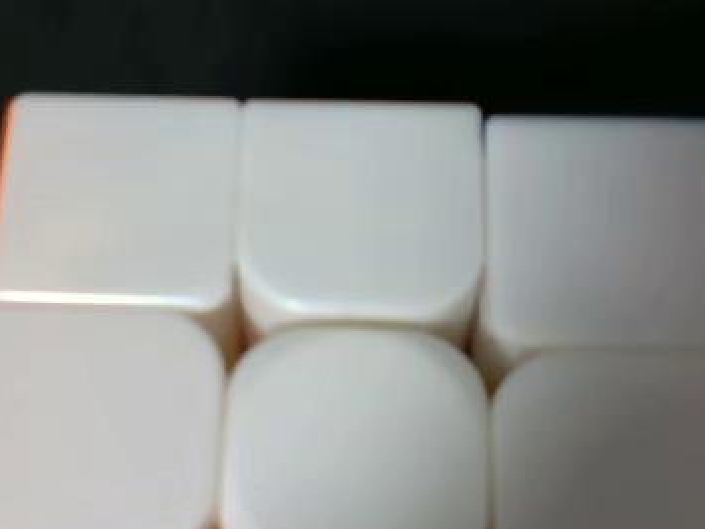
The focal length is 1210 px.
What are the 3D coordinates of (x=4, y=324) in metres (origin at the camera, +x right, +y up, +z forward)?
(-0.025, -0.004, 0.086)

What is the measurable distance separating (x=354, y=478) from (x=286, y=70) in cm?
9.6

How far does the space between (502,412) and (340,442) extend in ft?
0.037

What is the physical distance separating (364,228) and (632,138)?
22mm

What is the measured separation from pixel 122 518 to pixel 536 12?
111mm

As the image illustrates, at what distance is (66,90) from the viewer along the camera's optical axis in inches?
6.40

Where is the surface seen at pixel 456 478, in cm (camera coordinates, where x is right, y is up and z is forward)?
(0.7, -1.4, 7.9)

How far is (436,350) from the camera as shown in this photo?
83 mm

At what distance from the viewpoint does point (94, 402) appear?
0.083 meters

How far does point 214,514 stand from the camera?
0.261 feet

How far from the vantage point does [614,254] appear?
0.088 metres

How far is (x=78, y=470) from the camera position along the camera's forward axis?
0.080 meters

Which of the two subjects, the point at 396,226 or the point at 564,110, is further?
the point at 564,110

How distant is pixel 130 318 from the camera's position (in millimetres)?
86

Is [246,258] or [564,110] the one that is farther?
[564,110]

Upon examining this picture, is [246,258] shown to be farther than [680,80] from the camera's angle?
No

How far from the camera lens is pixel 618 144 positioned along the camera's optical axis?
93 millimetres

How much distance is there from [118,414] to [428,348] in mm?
22

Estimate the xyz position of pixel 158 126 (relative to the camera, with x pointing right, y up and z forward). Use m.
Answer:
(-0.015, 0.011, 0.093)

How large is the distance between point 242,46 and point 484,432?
3.77 inches

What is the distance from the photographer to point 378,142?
0.092 m
